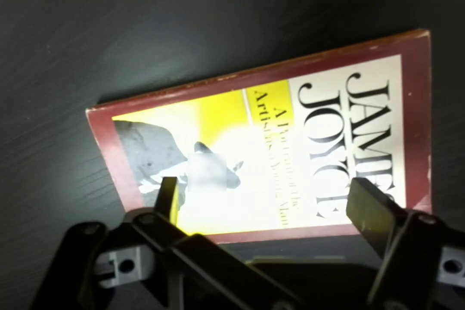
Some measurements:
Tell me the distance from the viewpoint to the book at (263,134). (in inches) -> 7.0 in
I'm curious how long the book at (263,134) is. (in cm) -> 18.8 cm
